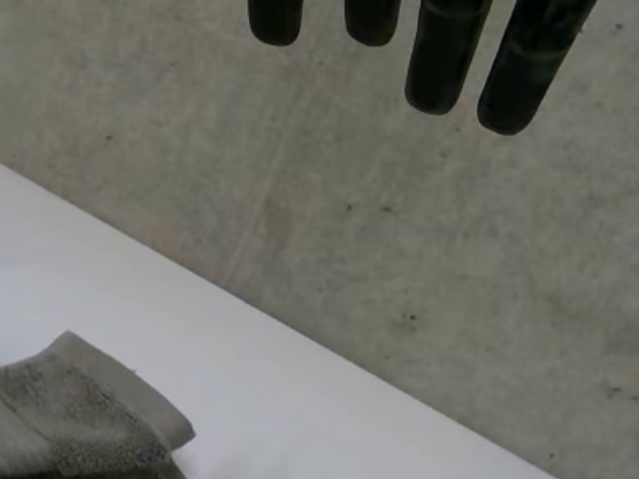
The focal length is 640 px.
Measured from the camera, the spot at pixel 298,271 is 0.72 m away.
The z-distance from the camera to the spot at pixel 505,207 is 0.65 m.
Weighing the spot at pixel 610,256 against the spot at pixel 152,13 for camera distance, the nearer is the spot at pixel 610,256.
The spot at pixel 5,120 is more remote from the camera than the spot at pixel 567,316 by 0.16 m.
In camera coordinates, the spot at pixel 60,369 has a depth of 0.35 m.
